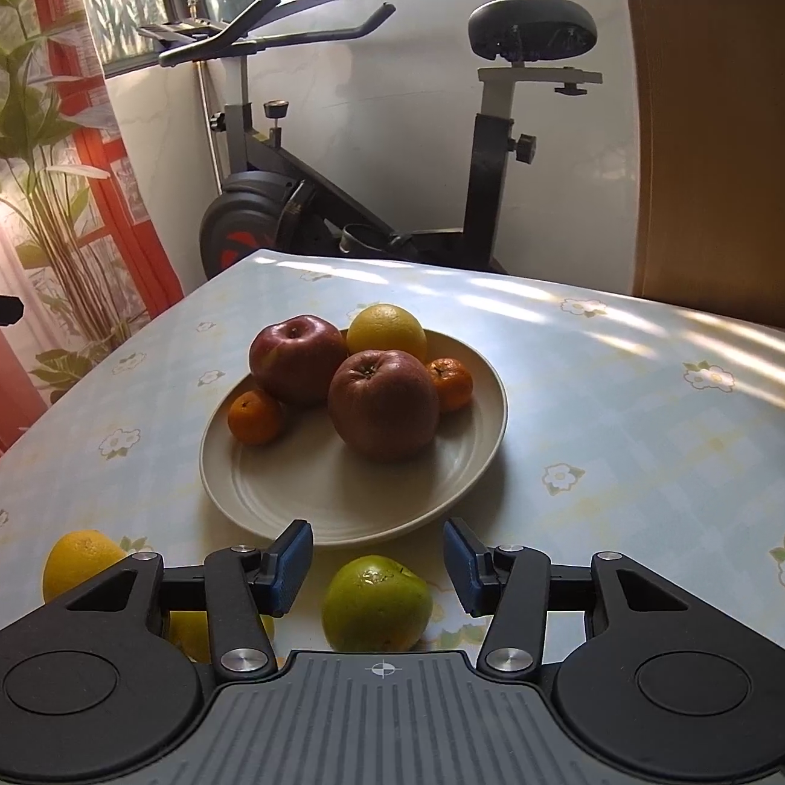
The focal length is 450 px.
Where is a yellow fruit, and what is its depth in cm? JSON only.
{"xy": [383, 325], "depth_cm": 29.9}
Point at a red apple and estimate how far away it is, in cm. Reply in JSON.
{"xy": [296, 355], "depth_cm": 28.7}
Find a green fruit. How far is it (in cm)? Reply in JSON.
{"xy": [376, 606], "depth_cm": 16.9}
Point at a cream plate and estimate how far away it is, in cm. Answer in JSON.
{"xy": [353, 500], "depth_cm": 25.7}
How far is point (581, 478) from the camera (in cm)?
24.1
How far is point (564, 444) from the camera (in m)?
0.26
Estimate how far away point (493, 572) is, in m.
0.10
